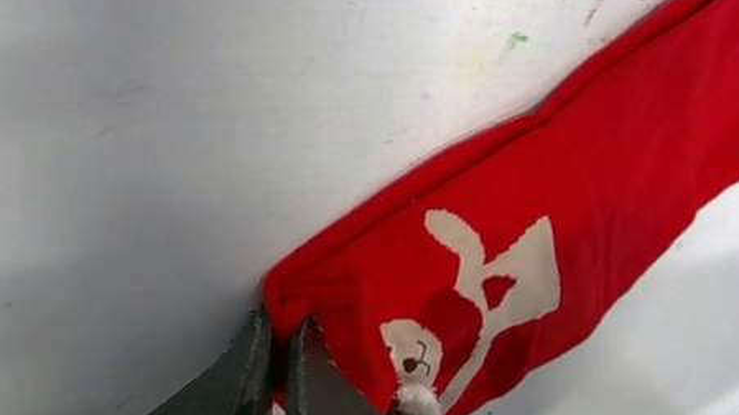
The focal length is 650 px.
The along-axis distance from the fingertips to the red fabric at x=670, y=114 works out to 3.1 in.
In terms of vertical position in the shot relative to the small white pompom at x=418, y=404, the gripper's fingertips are further up.
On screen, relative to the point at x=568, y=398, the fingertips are higher.
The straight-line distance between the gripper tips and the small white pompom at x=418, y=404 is 1.9 in.
